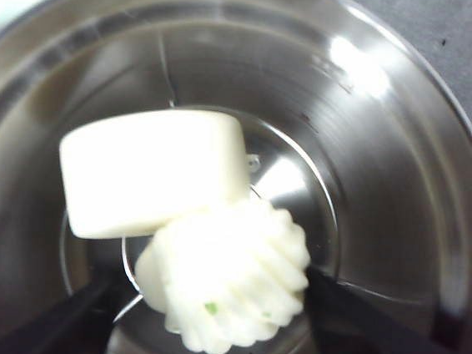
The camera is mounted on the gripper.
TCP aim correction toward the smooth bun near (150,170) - left by 1.8 cm, up by 3.9 cm
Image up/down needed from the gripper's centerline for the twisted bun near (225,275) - up
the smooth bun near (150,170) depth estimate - 10.5 cm
